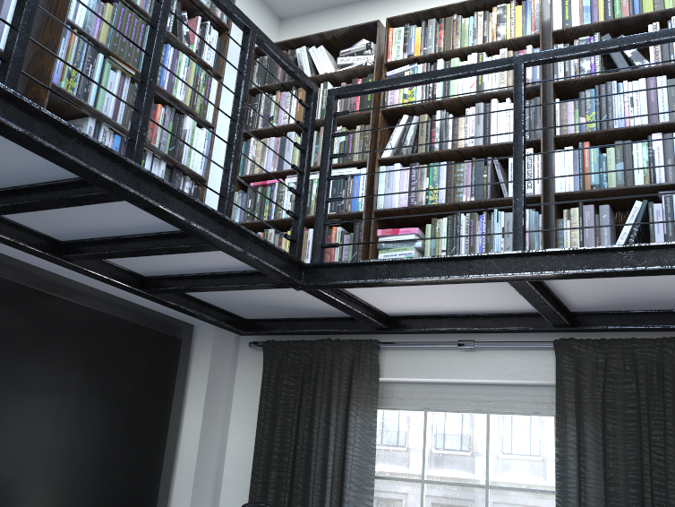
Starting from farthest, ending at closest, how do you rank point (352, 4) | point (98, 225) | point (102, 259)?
point (352, 4), point (102, 259), point (98, 225)

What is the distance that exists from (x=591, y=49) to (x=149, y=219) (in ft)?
5.90

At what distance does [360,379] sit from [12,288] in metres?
1.70

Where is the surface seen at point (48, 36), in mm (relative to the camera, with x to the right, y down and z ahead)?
(-1143, -857, 3051)

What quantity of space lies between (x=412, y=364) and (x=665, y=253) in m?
1.59

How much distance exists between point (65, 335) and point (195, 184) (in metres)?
0.92

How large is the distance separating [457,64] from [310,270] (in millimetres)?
1492

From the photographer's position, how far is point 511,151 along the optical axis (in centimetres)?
389

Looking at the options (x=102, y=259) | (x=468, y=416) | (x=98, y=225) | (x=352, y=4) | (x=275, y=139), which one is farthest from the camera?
(x=352, y=4)

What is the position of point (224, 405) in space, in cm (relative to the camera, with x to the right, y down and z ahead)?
(-62, 82, 435)

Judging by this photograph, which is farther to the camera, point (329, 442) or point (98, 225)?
point (329, 442)

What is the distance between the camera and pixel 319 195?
3416 mm

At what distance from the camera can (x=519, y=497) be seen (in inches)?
147

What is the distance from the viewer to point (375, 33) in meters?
4.51

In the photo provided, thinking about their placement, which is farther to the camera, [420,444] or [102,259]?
[420,444]

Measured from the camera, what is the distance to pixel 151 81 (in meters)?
2.52

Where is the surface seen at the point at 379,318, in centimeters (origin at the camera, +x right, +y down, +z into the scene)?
(21, 32, 400)

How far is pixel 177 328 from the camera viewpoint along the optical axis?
4.21 meters

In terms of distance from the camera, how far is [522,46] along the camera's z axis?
4.00m

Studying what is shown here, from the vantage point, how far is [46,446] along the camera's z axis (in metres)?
3.40

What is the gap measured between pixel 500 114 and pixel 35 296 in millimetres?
2329

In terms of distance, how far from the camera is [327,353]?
4.12 metres

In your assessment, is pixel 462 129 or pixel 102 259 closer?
pixel 102 259
